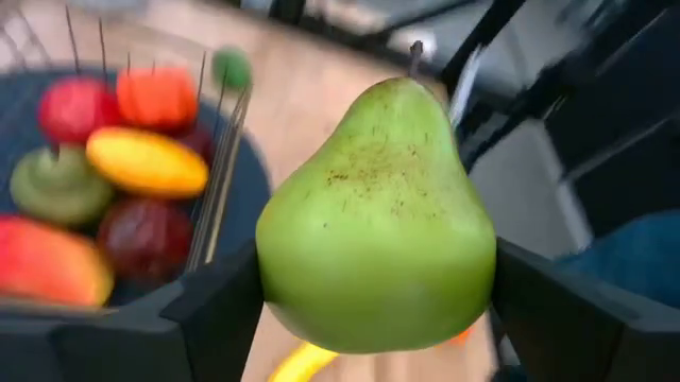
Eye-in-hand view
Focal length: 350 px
I'd like to know the width of the green pear @ (376, 235). No need to be exact.
=> 6cm
I need the actual distance from the dark red apple @ (145, 233) to the green pear @ (376, 235), not the on-screen one. No need to be exact.
=> 28cm
Give me the range from the camera to the green pear @ (376, 235). No need to be exact.
=> 8cm
